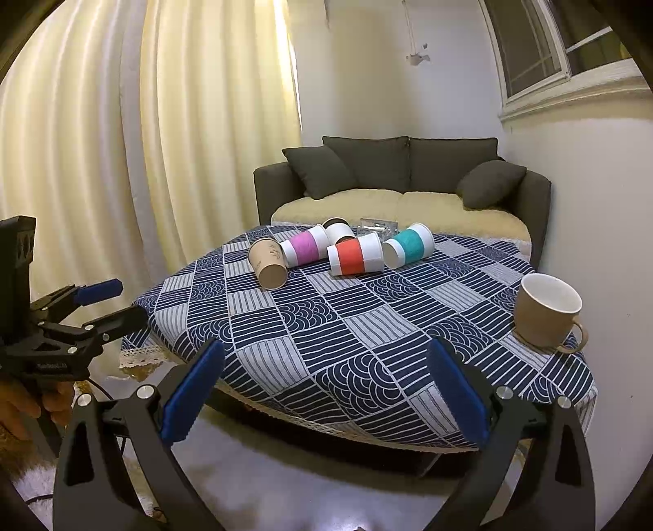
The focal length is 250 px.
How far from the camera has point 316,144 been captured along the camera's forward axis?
5.259ft

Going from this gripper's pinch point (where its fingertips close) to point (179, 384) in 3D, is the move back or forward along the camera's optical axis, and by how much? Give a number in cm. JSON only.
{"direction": "back", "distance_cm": 5.5}

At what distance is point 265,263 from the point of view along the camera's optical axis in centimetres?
41.1

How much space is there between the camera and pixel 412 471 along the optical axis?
0.411 meters

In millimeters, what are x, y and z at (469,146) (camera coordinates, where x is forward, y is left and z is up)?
(1070, -793, 681)

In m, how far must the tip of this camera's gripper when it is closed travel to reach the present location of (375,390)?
0.144

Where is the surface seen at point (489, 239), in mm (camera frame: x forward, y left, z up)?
(551, -435, 82)

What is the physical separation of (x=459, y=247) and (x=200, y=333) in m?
0.554

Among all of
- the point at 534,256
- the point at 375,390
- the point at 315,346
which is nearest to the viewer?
the point at 375,390

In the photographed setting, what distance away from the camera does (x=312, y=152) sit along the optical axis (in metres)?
1.211

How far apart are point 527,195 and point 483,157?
0.451 metres

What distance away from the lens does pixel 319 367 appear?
259 mm

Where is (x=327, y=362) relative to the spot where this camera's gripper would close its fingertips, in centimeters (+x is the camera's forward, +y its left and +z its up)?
(13.5, -0.4, -6.4)

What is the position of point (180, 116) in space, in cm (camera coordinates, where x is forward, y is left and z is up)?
(81.7, 63.2, 68.5)

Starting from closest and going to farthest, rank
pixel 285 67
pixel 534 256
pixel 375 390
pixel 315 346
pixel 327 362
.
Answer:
1. pixel 375 390
2. pixel 327 362
3. pixel 315 346
4. pixel 534 256
5. pixel 285 67

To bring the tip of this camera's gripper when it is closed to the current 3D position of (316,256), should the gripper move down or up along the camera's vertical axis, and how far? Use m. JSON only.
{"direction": "up", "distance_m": 0.065}

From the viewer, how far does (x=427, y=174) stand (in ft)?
4.085

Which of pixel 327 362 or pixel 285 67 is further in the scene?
pixel 285 67

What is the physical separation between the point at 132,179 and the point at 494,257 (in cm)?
110.3

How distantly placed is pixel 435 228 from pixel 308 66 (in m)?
1.492

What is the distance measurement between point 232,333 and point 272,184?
3.115 feet

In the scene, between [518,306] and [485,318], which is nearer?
[518,306]

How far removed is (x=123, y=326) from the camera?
130 mm

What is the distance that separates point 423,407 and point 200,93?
4.491 ft

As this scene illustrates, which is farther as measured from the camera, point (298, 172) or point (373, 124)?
point (373, 124)

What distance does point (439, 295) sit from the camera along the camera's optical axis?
36.5 centimetres

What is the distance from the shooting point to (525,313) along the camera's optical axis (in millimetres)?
230
